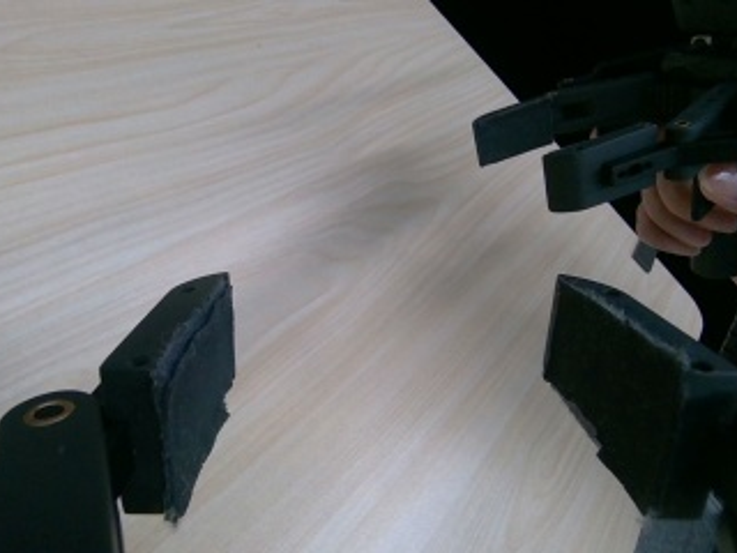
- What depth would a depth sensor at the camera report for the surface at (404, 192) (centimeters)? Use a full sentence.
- From where the picture was taken, the surface at (404, 192) is about 34.3 centimetres away.
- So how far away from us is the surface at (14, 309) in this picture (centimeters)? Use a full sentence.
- From where the picture was taken, the surface at (14, 309) is about 18.6 centimetres away.
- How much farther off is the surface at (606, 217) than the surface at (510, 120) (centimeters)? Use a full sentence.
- Relative to the surface at (510, 120), the surface at (606, 217) is further back by 23.8 centimetres.
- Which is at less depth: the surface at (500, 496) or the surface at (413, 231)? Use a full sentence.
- Looking at the surface at (500, 496) and the surface at (413, 231), the camera sits closer to the surface at (500, 496).
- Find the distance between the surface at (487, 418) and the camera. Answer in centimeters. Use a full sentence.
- The distance from the camera to the surface at (487, 418) is 28.4 centimetres.
